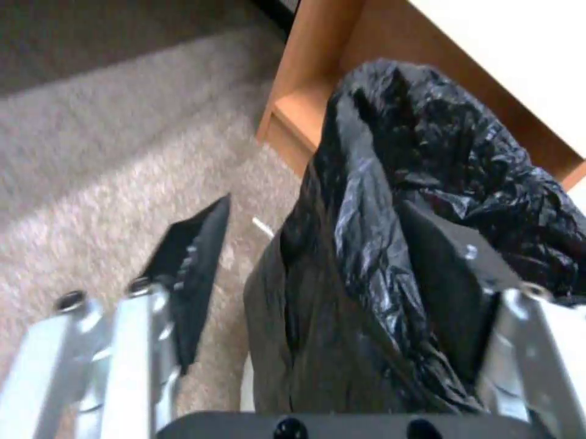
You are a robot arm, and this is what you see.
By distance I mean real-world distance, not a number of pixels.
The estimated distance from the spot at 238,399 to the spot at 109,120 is 356 millimetres.
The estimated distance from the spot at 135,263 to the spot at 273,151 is 296 millimetres.
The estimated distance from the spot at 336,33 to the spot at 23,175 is 539 millimetres.
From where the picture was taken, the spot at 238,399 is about 345 millimetres away.
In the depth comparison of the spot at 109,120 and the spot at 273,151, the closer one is the spot at 109,120.
